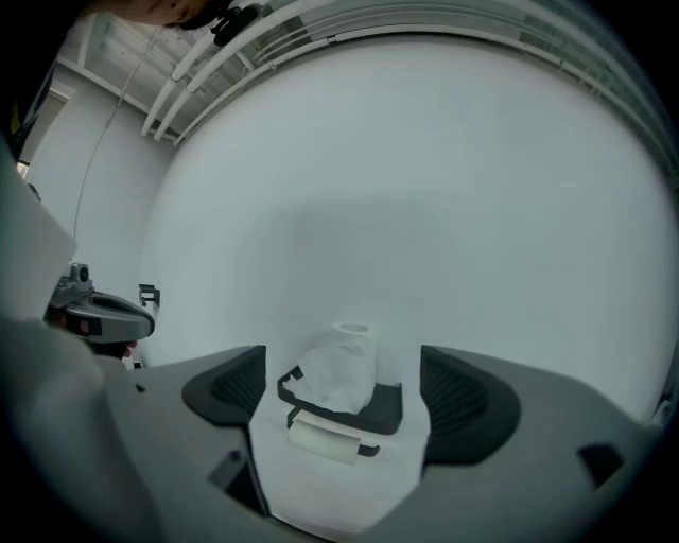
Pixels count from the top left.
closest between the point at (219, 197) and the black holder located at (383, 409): the black holder located at (383, 409)
